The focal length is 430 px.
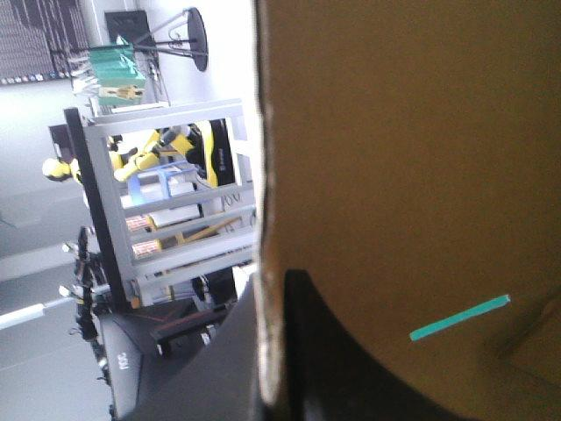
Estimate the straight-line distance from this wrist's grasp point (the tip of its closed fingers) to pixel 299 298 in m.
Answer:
0.024

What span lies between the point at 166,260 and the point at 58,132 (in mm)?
2394

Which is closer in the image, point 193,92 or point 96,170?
point 96,170

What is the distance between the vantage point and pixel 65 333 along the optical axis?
10.004 ft

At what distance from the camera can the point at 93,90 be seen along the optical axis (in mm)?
2600

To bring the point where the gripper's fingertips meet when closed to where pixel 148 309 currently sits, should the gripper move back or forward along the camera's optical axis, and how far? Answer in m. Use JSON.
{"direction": "forward", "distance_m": 1.252}

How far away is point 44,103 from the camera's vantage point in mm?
3553

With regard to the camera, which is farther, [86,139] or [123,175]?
[123,175]

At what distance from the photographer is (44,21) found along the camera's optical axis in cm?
341.7

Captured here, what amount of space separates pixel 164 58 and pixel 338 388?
412.4cm

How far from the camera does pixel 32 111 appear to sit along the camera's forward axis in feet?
11.606

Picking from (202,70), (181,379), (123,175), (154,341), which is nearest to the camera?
(181,379)

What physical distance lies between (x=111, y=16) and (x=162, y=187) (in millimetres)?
1623

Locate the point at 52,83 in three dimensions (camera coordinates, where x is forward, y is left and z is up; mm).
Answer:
(3542, 1819, 851)

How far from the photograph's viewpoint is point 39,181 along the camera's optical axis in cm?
369.2

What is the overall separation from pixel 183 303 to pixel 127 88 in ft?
5.419

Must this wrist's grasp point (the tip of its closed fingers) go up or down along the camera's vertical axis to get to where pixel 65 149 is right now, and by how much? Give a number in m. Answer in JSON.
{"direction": "up", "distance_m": 0.338}

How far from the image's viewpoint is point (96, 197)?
1.325 m

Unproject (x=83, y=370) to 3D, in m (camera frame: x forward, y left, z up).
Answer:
(2.752, 1.214, -1.143)

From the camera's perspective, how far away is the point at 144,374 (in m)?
1.133

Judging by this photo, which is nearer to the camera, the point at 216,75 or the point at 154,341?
the point at 154,341

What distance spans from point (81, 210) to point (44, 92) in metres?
1.049

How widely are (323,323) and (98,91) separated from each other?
275.0 cm

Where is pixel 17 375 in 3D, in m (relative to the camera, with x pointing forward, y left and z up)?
(2.756, 1.632, -1.179)

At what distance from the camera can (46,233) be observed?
384.0 cm

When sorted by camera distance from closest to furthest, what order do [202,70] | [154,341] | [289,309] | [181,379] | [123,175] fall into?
[181,379] → [289,309] → [154,341] → [123,175] → [202,70]

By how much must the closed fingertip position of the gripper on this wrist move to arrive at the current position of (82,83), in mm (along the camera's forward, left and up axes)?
(2530, 1179, 670)
